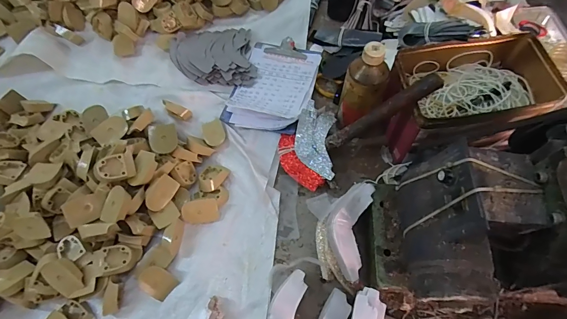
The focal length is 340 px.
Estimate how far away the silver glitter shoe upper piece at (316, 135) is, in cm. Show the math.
Endpoints: (313, 100), (311, 169)
Real size ≈ 11.9 cm
Size in pixels = √((313 − 311)² + (169 − 100)²) = 69 px
Distance from the camera = focal length × real size ÷ size in pixels = 340 × 11.9 ÷ 69 = 58.6 cm
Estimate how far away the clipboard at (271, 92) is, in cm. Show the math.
Endpoints: (297, 48), (262, 129)
Real size ≈ 17.3 cm
Size in pixels = √((297 − 262)² + (129 − 48)²) = 88 px
Distance from the camera = focal length × real size ÷ size in pixels = 340 × 17.3 ÷ 88 = 66.8 cm
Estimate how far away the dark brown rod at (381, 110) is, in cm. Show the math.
Endpoints: (325, 146), (440, 77)
Real size ≈ 20.2 cm
Size in pixels = √((440 − 325)² + (146 − 77)²) = 134 px
Distance from the camera = focal length × real size ÷ size in pixels = 340 × 20.2 ÷ 134 = 51.3 cm
